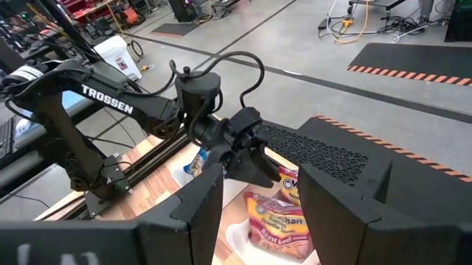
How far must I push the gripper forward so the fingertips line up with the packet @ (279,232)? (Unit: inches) Something like 9.0 in.
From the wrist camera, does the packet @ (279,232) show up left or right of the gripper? Easy: right.
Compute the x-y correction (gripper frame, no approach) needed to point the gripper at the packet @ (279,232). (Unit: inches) It's 2.3 in to the right and 9.8 in down in the gripper's frame.
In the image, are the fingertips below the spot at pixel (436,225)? No.
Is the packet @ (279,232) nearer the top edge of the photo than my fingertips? No.
